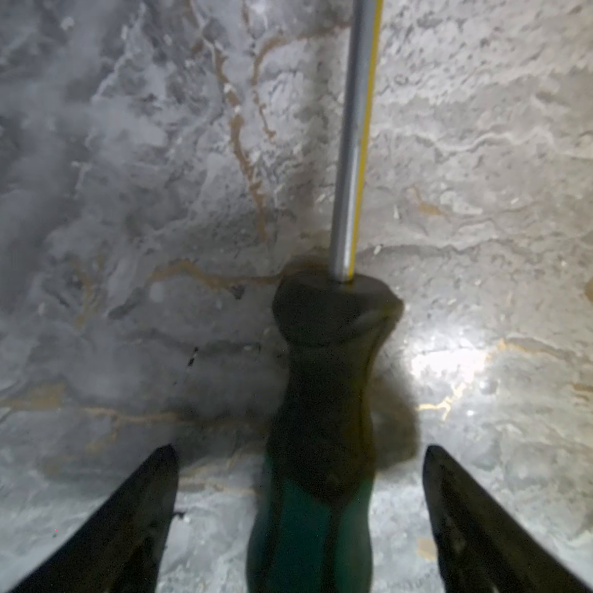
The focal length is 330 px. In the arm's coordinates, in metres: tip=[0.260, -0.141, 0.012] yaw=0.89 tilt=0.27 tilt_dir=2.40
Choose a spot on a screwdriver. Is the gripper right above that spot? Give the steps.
Screwdriver: at (298, 540)
Where the gripper would land: (302, 476)
Gap right in the picture ≈ -0.001 m
Gap up in the picture ≈ 0.003 m
Picture right, in the arm's axes = (cos(yaw), sin(yaw)) = (cos(0.89), sin(0.89)) = (0.629, 0.777)
Picture up, in the arm's axes = (-sin(yaw), cos(yaw)) = (-0.777, 0.629)
Move = gap right × picture right + gap up × picture up = -0.001 × (0.629, 0.777) + 0.003 × (-0.777, 0.629) = (-0.003, 0.001) m
New position = tip + move = (0.260, -0.141) + (-0.003, 0.001) = (0.257, -0.140) m
Length of the move = √((-0.003)² + 0.001²) = 0.003 m
Lined up (within 0.02 m)? 0.003 < 0.02, so yes
